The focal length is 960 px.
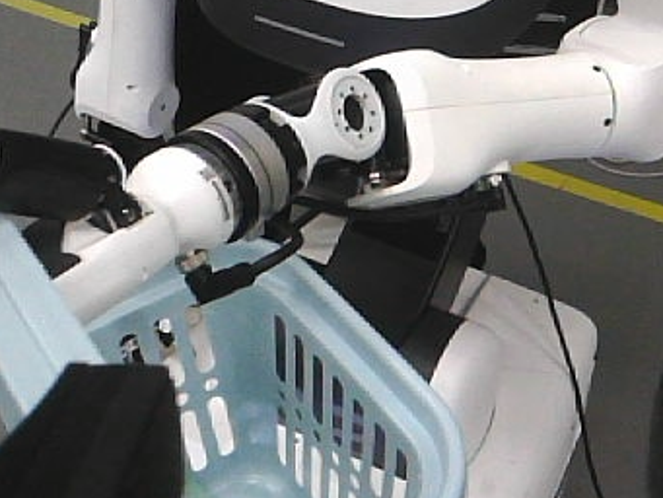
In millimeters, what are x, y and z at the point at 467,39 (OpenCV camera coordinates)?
(96, -148, 664)

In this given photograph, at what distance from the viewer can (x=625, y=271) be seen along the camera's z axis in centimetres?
176.9

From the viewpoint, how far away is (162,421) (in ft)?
0.386

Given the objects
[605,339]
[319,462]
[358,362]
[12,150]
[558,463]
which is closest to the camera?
[12,150]

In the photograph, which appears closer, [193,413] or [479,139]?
[479,139]

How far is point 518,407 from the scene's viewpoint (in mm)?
1089

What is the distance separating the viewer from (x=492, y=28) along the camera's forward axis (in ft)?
2.189

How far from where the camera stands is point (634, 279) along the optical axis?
5.741 feet

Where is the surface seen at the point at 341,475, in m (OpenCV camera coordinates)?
(0.007, 0.138, 0.601)

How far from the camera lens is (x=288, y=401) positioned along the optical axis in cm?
58.5

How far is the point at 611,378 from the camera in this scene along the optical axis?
5.117ft

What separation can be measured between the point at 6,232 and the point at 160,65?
56.5 cm

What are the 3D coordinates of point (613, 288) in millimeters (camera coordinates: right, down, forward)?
(516, 74, 1730)

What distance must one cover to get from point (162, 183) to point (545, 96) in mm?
266

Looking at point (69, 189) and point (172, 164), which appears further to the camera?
point (172, 164)

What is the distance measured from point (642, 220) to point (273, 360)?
1472 mm

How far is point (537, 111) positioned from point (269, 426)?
26.1 cm

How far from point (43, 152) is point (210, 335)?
222 mm

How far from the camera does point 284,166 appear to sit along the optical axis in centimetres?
48.1

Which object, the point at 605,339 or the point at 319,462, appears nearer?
the point at 319,462

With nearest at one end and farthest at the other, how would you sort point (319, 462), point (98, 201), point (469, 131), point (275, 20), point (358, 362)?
point (98, 201)
point (358, 362)
point (469, 131)
point (319, 462)
point (275, 20)

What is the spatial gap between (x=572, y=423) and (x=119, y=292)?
0.836 m

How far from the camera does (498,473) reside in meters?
1.021
